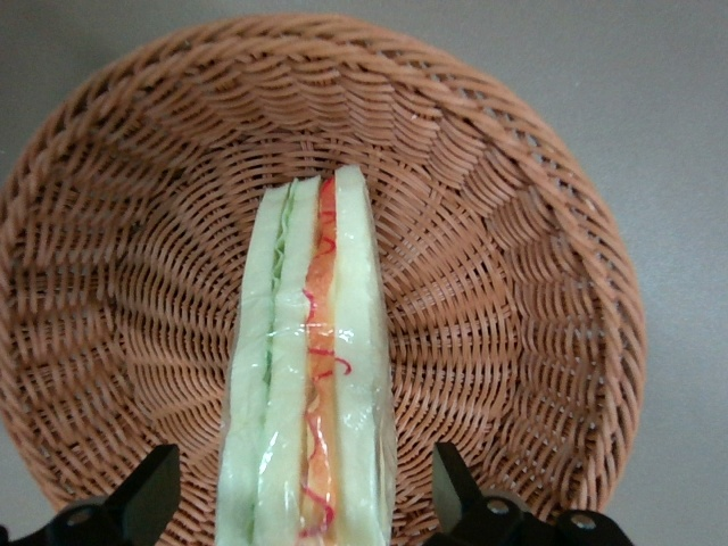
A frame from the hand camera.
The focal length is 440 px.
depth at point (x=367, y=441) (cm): 13.3
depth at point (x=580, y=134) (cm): 20.5
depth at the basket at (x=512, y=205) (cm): 18.0
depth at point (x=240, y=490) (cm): 13.1
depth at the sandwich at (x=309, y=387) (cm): 13.7
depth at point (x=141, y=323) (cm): 23.7
